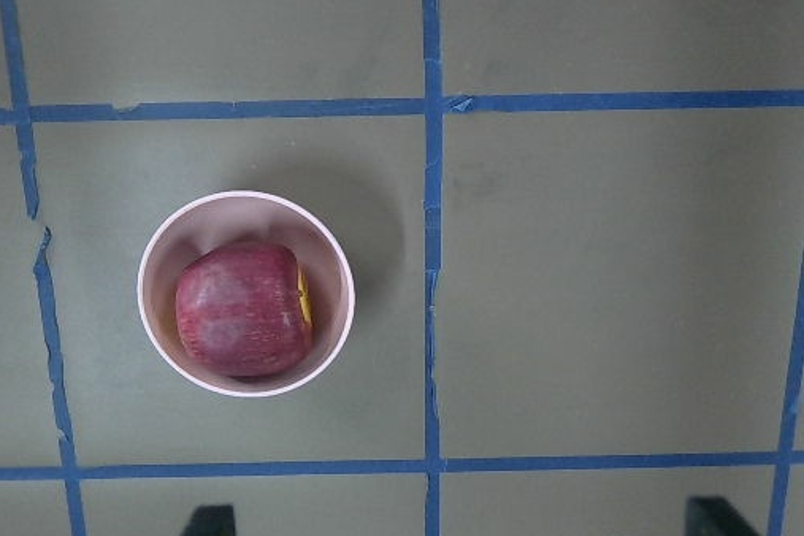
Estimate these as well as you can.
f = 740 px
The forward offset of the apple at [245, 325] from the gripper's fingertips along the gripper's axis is 22.9 centimetres.
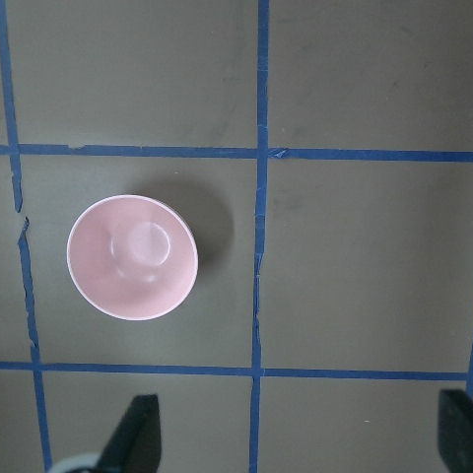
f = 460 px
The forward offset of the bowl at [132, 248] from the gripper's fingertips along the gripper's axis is 30.4 centimetres.
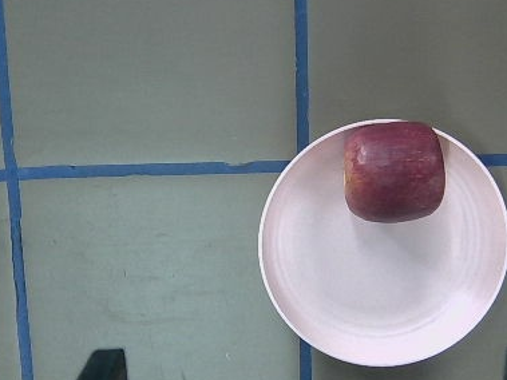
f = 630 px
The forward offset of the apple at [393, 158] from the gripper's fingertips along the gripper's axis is 28.6 centimetres.
